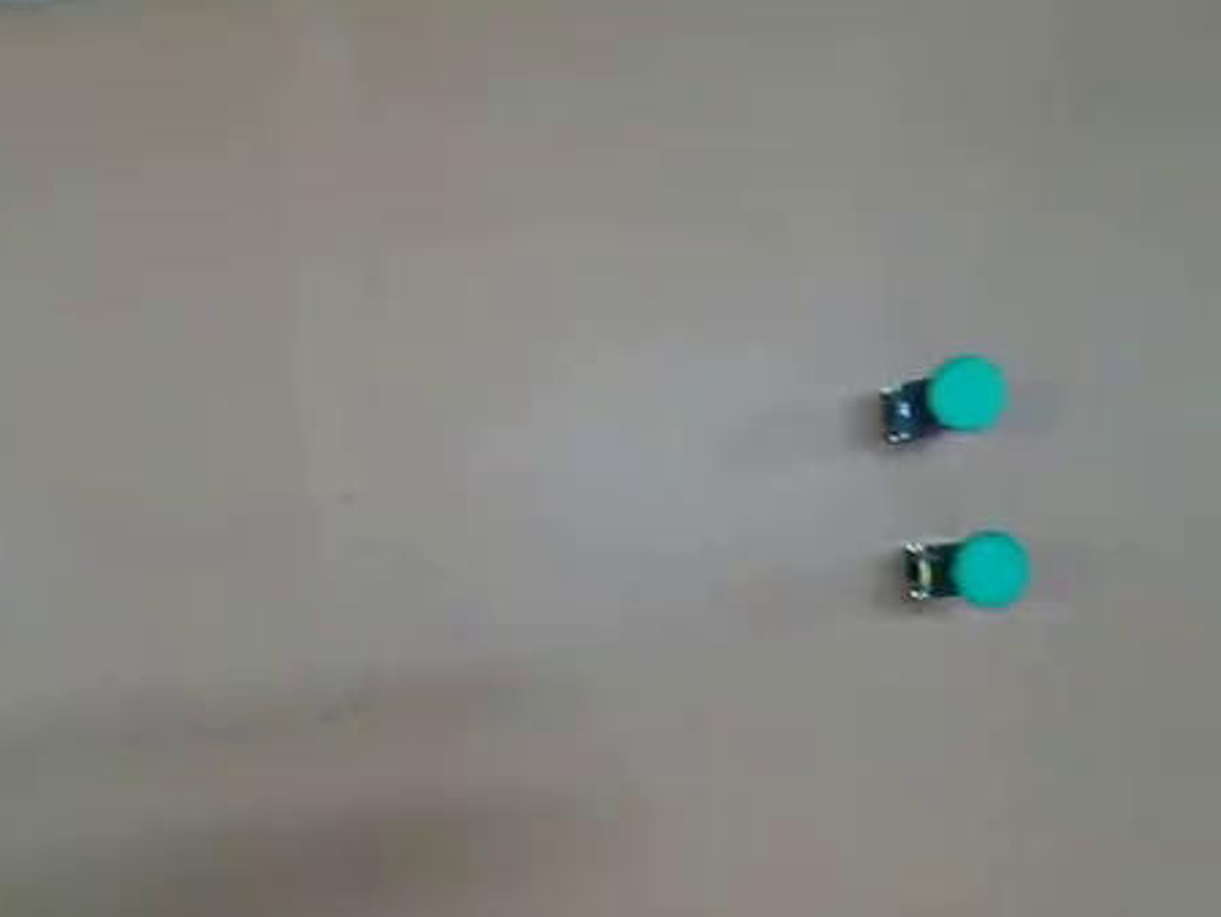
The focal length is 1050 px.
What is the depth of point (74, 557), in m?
0.600
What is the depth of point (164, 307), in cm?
59.3
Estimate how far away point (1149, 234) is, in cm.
58.6
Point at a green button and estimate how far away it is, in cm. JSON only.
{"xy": [994, 568], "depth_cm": 52.4}
